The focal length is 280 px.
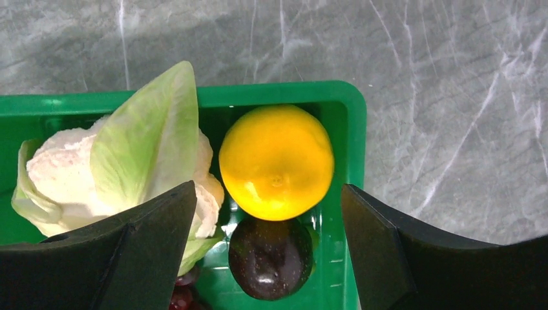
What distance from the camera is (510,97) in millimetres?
230

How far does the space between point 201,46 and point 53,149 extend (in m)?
0.116

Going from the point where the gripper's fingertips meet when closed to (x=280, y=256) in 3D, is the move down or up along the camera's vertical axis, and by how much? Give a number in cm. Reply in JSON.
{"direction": "down", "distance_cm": 4.9}

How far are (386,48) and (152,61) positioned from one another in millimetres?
178

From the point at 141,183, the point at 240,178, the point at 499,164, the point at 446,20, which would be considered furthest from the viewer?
the point at 499,164

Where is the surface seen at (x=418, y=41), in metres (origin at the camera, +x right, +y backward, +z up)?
(0.108, -0.215, 0.087)

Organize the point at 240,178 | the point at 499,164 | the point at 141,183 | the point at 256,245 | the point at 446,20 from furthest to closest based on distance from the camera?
1. the point at 499,164
2. the point at 446,20
3. the point at 256,245
4. the point at 240,178
5. the point at 141,183

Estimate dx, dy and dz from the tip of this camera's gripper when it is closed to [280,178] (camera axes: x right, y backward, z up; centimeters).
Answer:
(0.6, -1.2, 0.4)

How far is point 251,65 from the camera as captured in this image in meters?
0.213

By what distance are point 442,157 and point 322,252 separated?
133 mm

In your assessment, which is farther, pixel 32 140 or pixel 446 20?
pixel 446 20

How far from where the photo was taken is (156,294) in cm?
10.2

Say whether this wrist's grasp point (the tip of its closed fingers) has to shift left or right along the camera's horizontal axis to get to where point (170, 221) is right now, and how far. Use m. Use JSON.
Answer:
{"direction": "left", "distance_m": 0.039}

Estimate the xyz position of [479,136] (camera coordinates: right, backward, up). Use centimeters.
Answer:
(17.1, -23.7, 1.5)

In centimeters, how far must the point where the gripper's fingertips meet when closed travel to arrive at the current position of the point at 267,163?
1.7

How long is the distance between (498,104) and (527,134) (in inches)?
1.60

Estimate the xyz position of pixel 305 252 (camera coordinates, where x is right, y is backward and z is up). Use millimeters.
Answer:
(19, -194, -68)

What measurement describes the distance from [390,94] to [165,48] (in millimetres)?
177

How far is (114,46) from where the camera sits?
20.5cm

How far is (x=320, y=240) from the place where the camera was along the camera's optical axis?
245mm

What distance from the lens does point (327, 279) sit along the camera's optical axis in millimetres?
244

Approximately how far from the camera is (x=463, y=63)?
0.221m

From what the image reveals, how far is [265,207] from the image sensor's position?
0.168 meters

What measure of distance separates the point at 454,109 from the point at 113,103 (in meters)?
0.249

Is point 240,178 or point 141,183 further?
point 240,178

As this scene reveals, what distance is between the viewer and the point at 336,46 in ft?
0.698

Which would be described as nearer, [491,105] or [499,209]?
[491,105]
